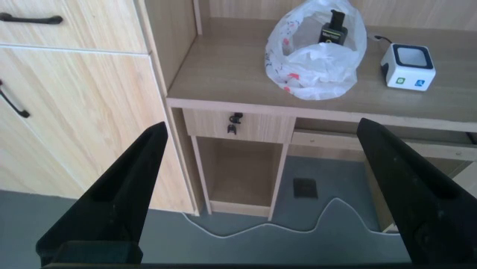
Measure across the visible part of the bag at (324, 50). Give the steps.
Actual size ≈ 22.3 cm
Opposite edges: (265, 50), (365, 50)
Size in the image = 365 − 265 = 100 px
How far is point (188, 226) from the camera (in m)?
0.97
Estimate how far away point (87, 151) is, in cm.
71.8
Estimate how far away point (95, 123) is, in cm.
62.5
